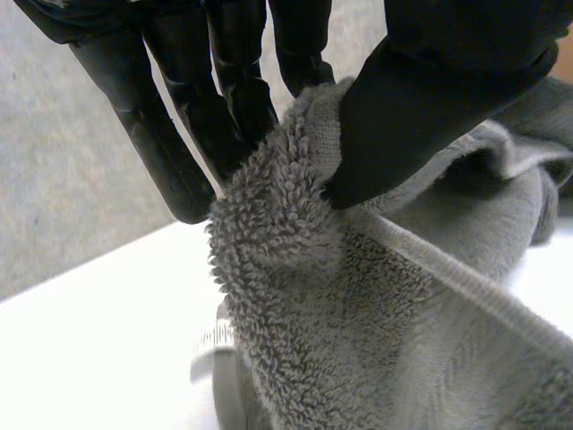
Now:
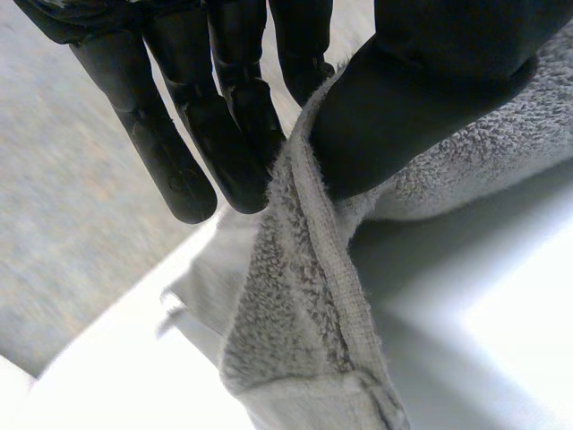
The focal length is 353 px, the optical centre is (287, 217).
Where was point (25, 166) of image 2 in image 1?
out of view
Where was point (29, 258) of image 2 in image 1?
out of view
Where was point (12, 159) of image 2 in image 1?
out of view
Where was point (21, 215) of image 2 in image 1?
out of view
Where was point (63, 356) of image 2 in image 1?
out of view
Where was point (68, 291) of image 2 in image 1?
out of view
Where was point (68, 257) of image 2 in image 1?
out of view
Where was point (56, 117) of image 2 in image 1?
out of view
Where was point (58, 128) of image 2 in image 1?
out of view
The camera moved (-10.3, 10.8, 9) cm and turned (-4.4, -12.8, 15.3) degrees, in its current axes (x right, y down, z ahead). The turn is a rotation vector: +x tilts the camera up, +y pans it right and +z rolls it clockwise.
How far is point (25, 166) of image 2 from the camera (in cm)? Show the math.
Same point in image 1: out of view, so can't triangulate
Depth ≈ 48.8 cm
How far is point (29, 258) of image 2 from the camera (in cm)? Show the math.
Same point in image 1: out of view, so can't triangulate
Depth ≈ 50.3 cm
